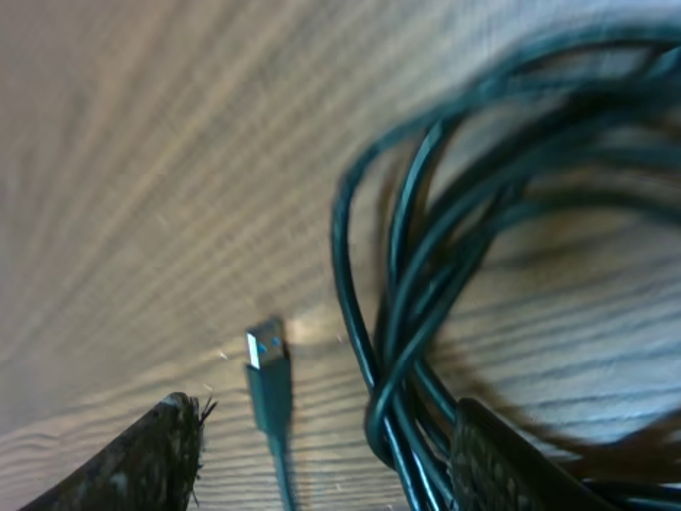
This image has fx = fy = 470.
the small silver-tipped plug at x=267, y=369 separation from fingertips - 7.8 cm.
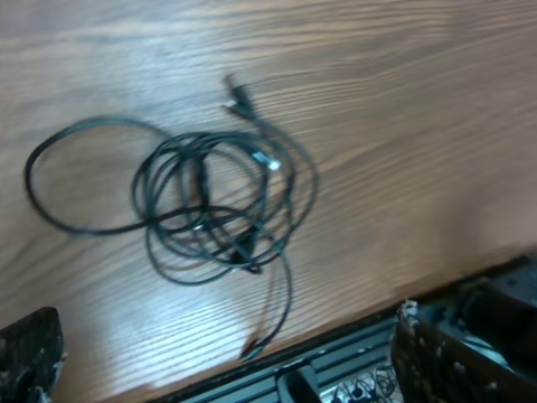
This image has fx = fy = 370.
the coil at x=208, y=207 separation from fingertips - 27.1 cm.
